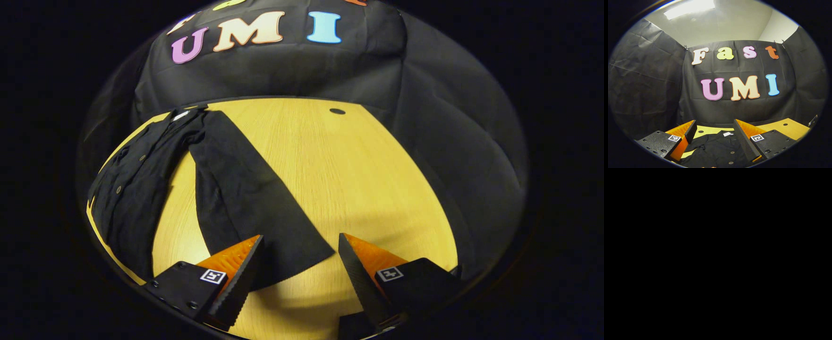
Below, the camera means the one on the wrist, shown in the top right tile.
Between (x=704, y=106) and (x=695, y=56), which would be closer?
(x=704, y=106)

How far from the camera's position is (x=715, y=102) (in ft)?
2.71

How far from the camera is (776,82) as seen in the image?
2.231 ft

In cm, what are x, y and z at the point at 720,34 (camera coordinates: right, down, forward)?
(3.8, -170.8, 175.9)

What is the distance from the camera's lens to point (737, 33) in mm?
1667

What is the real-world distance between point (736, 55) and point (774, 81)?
0.58 meters

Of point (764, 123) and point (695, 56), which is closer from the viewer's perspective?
point (764, 123)

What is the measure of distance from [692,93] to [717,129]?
23.97 inches

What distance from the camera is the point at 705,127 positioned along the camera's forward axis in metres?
0.64

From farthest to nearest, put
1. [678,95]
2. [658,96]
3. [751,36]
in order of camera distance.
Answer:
[751,36] → [678,95] → [658,96]

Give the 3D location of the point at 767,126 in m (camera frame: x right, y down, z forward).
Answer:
(0.463, 0.446, 0.484)

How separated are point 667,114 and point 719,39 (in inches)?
98.95

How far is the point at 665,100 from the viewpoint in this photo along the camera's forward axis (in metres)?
0.64

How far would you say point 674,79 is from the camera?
842 millimetres

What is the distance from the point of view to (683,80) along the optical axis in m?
0.99

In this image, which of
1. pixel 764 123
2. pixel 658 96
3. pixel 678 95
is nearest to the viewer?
pixel 658 96

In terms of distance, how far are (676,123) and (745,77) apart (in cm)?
107.9

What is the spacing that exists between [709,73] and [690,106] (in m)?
0.56

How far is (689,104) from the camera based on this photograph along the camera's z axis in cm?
91.7

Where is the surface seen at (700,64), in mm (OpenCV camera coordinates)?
(-275, -320, 981)

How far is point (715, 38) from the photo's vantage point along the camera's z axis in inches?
77.04

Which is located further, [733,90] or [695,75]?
[695,75]

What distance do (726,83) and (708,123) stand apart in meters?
0.62
